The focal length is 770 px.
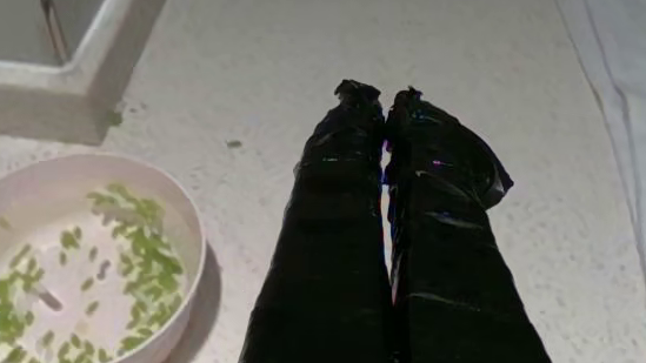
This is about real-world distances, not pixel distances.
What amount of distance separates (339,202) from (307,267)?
0.01m

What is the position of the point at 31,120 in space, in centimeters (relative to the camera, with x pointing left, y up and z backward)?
(16.4, 3.4, -42.5)

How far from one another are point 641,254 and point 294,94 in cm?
21.4

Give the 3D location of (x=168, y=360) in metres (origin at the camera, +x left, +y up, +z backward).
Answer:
(0.071, -0.082, -0.350)

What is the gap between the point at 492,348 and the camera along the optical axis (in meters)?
0.09

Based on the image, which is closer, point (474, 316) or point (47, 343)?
point (474, 316)

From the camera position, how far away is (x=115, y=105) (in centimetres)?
45.4

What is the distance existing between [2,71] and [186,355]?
0.19 m

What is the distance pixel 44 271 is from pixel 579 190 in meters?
0.28

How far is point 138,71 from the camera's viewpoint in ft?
1.57

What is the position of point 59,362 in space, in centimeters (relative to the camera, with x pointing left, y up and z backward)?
(11.6, -7.9, -33.1)

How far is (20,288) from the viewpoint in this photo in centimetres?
35.5

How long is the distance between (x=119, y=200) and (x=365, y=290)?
0.30 meters

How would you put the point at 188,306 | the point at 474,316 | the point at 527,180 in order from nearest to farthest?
the point at 474,316 < the point at 188,306 < the point at 527,180

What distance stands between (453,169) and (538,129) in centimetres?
35.5

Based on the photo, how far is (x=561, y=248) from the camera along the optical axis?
0.40 meters

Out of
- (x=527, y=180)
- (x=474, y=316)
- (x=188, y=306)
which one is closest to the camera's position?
(x=474, y=316)

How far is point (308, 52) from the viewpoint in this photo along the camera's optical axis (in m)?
0.50

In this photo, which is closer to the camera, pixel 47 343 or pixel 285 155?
pixel 47 343

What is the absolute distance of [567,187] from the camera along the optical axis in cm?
42.3

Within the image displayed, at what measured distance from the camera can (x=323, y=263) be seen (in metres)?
0.10

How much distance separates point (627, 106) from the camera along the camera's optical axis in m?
0.46
